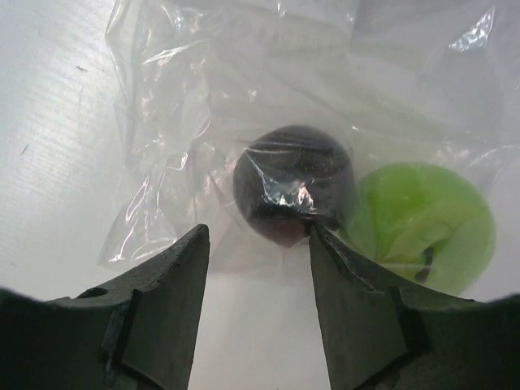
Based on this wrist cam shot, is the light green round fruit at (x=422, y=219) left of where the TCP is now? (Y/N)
N.
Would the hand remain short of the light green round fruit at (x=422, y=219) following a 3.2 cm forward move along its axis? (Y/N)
N.
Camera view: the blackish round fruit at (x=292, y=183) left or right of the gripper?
Right.
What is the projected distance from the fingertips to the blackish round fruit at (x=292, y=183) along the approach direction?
2.1 cm.
